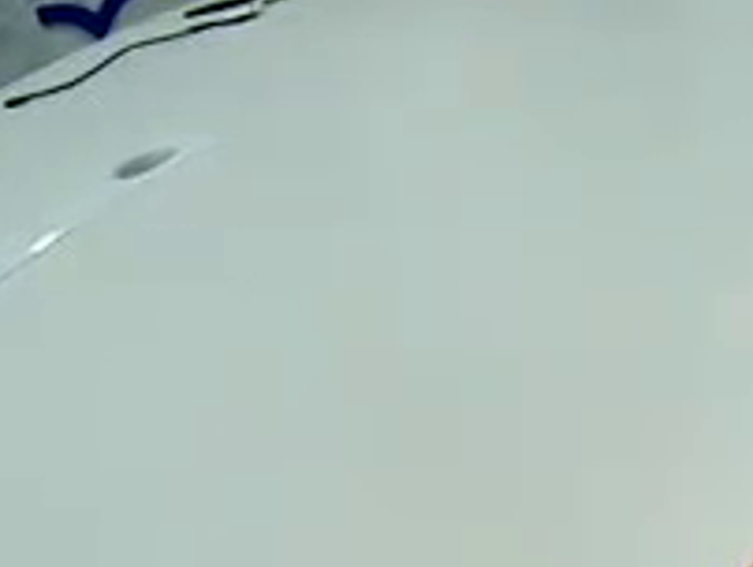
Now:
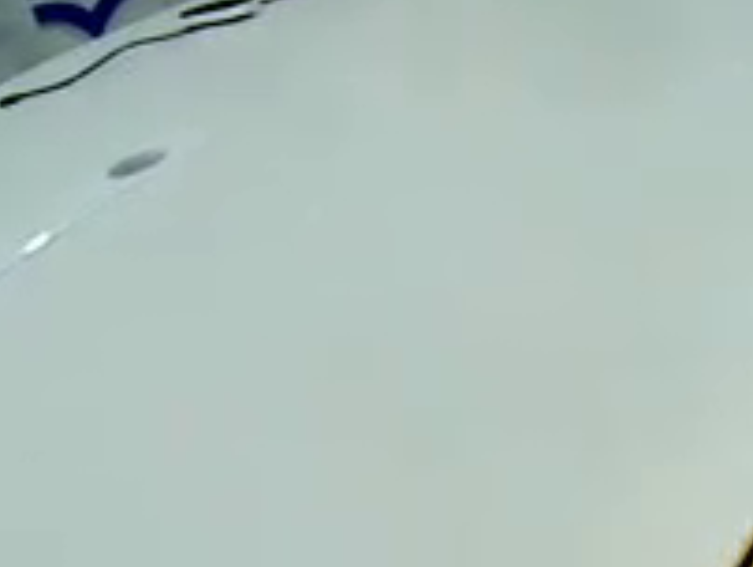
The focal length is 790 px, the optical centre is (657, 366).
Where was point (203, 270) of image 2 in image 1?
[207, 269]
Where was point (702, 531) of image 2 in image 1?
[705, 527]
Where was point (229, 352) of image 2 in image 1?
[233, 351]
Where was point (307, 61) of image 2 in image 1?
[312, 60]
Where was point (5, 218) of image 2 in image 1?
[11, 220]
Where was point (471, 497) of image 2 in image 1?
[474, 494]
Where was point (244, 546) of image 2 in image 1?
[248, 544]
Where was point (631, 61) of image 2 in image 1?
[636, 56]
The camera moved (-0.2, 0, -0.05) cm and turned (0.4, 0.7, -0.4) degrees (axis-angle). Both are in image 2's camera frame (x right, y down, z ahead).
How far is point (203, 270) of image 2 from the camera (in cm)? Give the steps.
Match in image 1: (207, 269)
Lens distortion: too large to triangulate
Estimated depth ≈ 28.5 cm
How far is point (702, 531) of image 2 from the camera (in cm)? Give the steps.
Match in image 1: (705, 527)
Lens distortion: small
Without the rotation = (705, 527) rotated by (-0.4, -0.7, 0.4) degrees = (694, 533)
Disparity in x = 694 − 702 = -8 px, too small to triangulate
Estimated depth ≈ 18.6 cm
